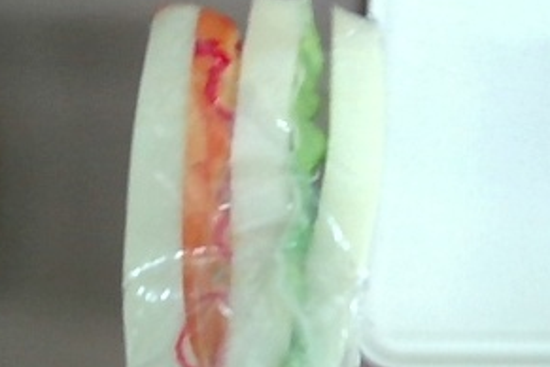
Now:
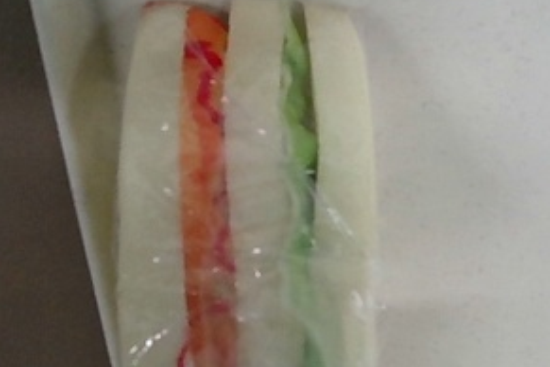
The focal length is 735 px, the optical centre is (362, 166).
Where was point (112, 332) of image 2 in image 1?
hidden
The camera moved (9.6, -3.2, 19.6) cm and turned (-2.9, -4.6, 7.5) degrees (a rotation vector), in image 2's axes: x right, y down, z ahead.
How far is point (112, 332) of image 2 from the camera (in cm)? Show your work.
Match in image 1: hidden, so can't triangulate
Estimated depth ≈ 19.0 cm
